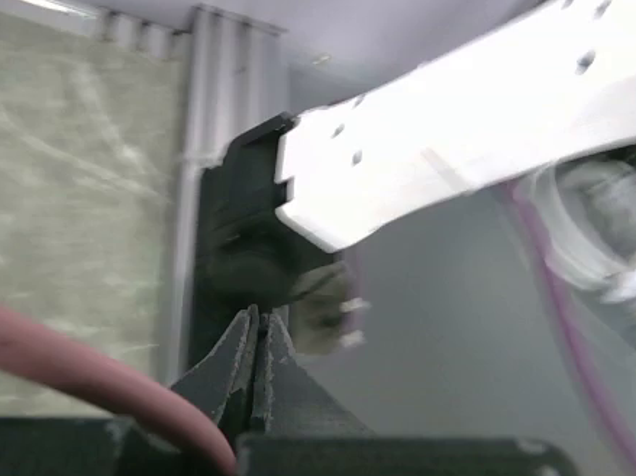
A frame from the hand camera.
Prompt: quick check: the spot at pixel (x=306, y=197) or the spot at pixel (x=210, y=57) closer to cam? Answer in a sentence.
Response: Between the spot at pixel (x=306, y=197) and the spot at pixel (x=210, y=57), the lens is nearest to the spot at pixel (x=306, y=197).

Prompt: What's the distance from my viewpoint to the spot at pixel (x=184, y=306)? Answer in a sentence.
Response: The distance between the lens and the spot at pixel (x=184, y=306) is 0.404 metres.

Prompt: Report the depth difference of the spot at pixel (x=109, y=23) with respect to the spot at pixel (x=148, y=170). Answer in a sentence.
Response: In this image, the spot at pixel (x=109, y=23) is behind the spot at pixel (x=148, y=170) by roughly 0.073 metres.

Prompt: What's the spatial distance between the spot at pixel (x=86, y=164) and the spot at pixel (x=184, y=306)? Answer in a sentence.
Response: Measured in 3D, the distance from the spot at pixel (x=86, y=164) to the spot at pixel (x=184, y=306) is 0.134 metres.

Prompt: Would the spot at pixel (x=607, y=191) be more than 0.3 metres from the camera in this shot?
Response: yes

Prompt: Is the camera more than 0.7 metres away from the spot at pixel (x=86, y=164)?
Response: no

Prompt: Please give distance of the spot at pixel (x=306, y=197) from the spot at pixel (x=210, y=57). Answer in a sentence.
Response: The distance of the spot at pixel (x=306, y=197) from the spot at pixel (x=210, y=57) is about 0.305 metres.

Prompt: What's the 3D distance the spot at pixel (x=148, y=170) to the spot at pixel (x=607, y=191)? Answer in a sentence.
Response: The spot at pixel (x=607, y=191) lies at a distance from the spot at pixel (x=148, y=170) of about 0.499 metres.

